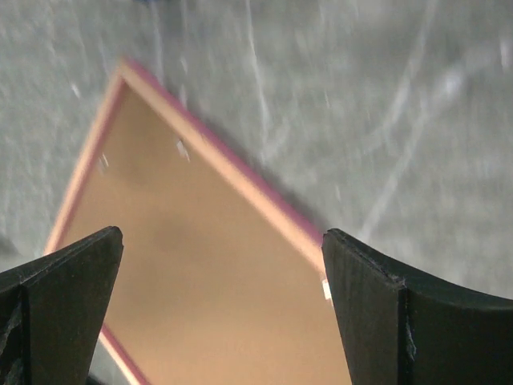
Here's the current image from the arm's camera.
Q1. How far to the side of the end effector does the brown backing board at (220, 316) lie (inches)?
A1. Left 0.4 inches

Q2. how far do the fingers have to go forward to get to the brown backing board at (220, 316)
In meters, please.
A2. Approximately 0.056 meters

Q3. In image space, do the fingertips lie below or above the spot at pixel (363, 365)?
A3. Above

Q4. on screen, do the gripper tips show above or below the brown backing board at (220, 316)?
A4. Above

